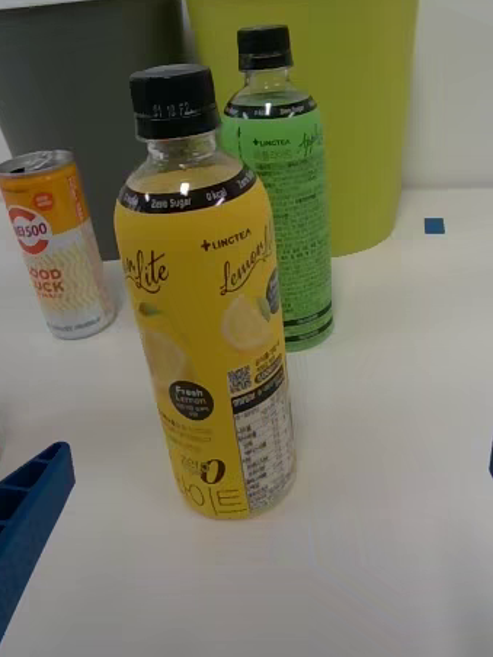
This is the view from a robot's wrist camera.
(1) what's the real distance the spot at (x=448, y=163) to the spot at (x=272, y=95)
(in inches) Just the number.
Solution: 14.4
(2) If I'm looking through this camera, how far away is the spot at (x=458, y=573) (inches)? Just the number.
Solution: 9.9
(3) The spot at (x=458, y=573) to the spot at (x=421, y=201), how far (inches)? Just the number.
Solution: 17.3
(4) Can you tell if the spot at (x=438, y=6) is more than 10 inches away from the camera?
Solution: yes
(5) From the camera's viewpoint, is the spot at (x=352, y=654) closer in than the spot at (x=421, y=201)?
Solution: yes
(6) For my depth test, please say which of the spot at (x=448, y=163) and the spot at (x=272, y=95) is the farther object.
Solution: spot at (x=448, y=163)
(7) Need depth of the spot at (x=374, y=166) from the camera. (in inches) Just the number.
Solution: 18.7
